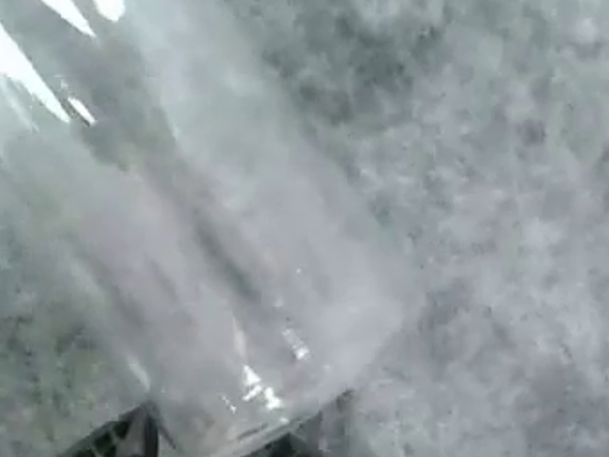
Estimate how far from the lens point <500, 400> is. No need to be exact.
It's roughly 144mm from the lens.
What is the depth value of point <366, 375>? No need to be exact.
140mm, roughly.
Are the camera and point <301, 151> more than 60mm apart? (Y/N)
Y
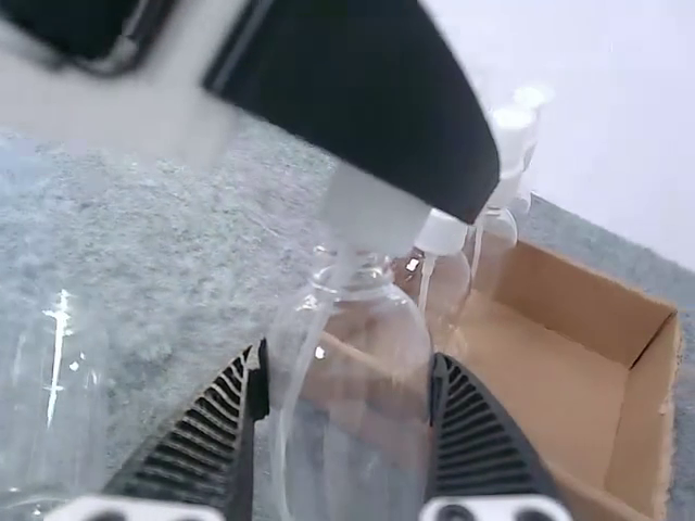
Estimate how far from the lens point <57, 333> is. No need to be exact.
It's roughly 251mm from the lens.
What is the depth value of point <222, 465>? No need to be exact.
87mm, roughly.
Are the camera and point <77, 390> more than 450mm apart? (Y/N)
N
